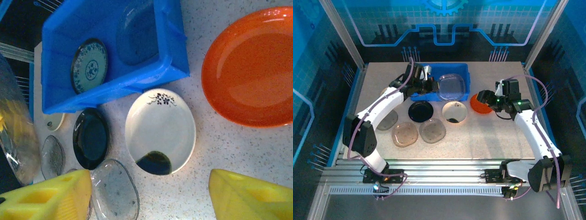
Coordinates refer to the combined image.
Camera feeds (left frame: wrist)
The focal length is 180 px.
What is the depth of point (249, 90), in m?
0.24
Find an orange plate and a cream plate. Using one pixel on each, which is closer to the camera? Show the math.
Orange plate: pixel (249, 74), depth ≈ 24.3 cm
Cream plate: pixel (160, 130), depth ≈ 33.2 cm
Compare the depths: 24.3 < 33.2
Closer: orange plate
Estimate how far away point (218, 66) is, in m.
0.27
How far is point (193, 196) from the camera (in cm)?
28.4
